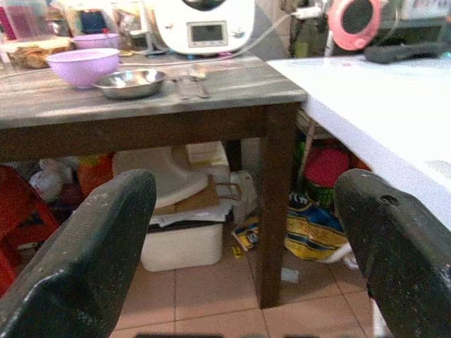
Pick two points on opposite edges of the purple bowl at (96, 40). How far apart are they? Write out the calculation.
Physical size ≈ 13.0 cm
Edges: (74, 41), (118, 40)
Size in the image = √((118 - 74)² + (41 - 40)²) = 44 px
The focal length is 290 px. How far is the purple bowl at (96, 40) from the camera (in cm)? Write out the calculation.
Depth = focal length · physical size / size in the image = 290 · 13.0 / 44 = 85.7 cm
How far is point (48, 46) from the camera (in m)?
0.794
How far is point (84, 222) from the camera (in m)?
0.065
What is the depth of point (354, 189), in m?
0.088
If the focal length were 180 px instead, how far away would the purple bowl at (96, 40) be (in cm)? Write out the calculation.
Depth = focal length · physical size / size in the image = 180 · 13.0 / 44 = 53.2 cm
